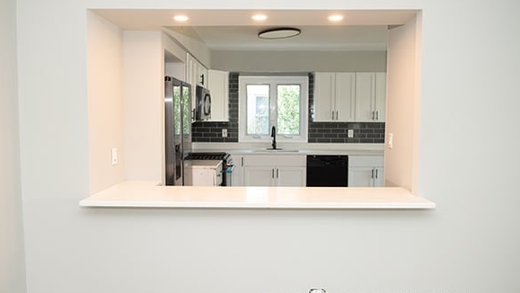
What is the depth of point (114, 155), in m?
2.977
